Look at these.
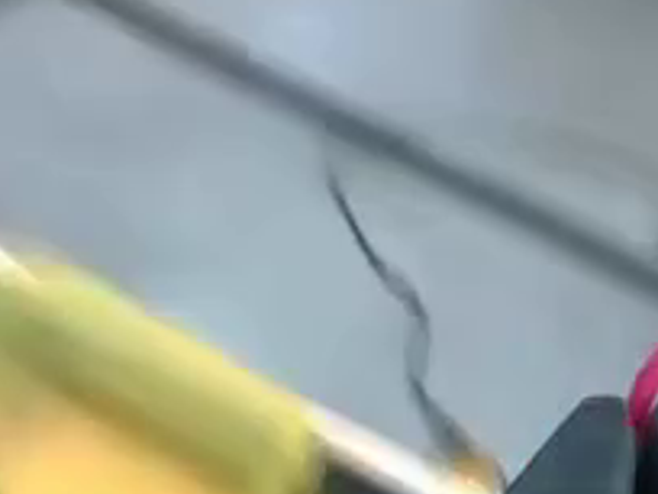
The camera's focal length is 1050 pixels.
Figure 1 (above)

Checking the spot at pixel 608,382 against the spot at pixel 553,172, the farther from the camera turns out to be the spot at pixel 553,172.
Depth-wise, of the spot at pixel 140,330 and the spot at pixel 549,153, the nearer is the spot at pixel 140,330.
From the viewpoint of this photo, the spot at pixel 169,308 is 1.5m away.
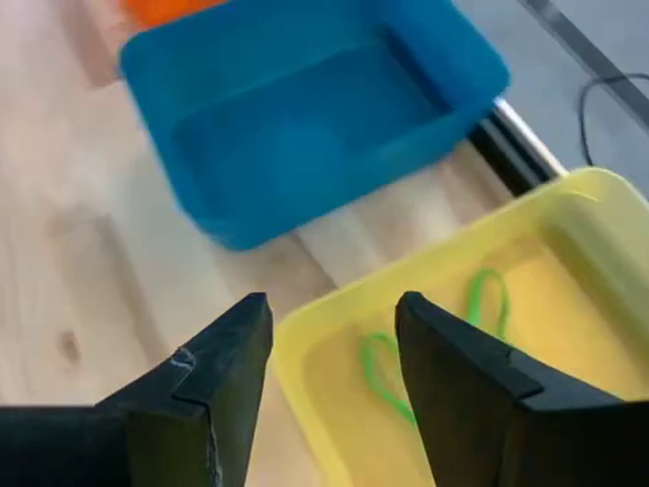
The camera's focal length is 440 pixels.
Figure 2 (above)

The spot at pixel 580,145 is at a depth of 1.3m.
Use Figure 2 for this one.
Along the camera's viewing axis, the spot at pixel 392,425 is 0.2m out.
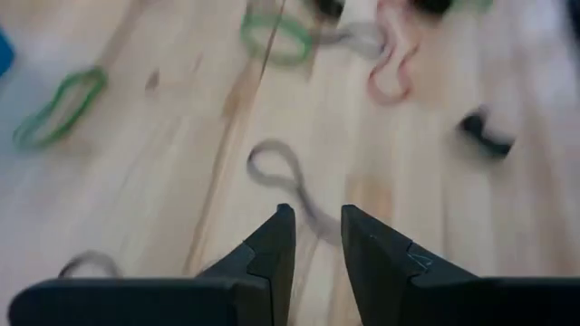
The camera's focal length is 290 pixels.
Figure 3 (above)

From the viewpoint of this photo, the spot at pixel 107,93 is 0.2m away.
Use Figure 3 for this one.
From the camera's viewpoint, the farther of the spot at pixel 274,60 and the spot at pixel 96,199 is the spot at pixel 274,60.
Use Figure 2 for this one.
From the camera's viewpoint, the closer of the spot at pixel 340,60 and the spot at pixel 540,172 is the spot at pixel 540,172.
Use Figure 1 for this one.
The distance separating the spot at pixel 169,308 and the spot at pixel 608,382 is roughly 0.6m.
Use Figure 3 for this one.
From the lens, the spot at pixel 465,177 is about 0.3m away.
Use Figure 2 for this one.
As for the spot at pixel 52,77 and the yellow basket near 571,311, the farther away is the spot at pixel 52,77.
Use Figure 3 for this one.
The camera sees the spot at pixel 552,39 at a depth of 0.4m.
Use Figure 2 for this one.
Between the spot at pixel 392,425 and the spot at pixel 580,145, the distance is 1.3m.
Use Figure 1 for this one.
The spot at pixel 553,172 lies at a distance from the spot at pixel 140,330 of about 1.5m.
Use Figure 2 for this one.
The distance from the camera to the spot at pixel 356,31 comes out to 0.3m.
